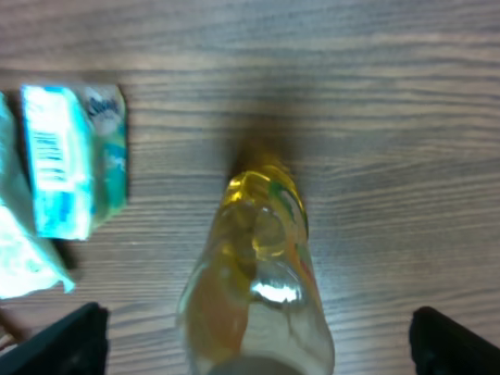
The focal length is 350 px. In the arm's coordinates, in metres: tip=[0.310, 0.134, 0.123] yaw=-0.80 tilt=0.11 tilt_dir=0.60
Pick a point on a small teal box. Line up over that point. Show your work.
Small teal box: pixel (60, 163)
Going straight down, the gripper lands at: (265, 185)
Gap right in the picture ≈ -0.095 m
Gap up in the picture ≈ 0.024 m
Picture right, in the arm's axes = (cos(yaw), sin(yaw)) = (cos(-0.80), sin(-0.80)) = (0.697, -0.717)
Picture up, in the arm's axes = (-sin(yaw), cos(yaw)) = (0.717, 0.697)
Move = gap right × picture right + gap up × picture up = -0.095 × (0.697, -0.717) + 0.024 × (0.717, 0.697) = (-0.049, 0.085) m
New position = tip + move = (0.310, 0.134) + (-0.049, 0.085) = (0.261, 0.219) m
Distance to move = √((-0.049)² + 0.085²) = 0.098 m
Lined up to begin with (within 0.02 m)? 0.098 ≥ 0.02, so no
